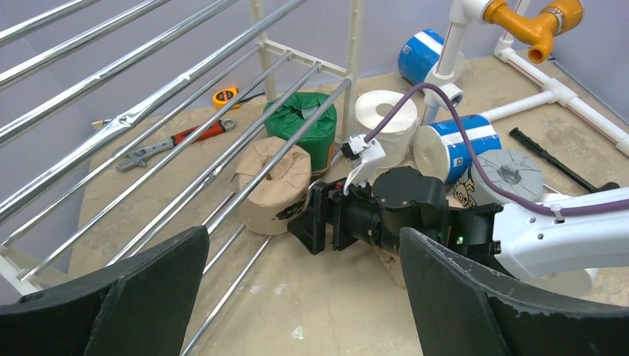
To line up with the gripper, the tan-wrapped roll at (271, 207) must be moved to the right in this image.
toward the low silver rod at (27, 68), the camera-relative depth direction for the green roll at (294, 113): closer
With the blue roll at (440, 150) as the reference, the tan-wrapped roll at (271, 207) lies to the left in the picture.
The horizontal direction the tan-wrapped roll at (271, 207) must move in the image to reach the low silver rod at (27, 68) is left.
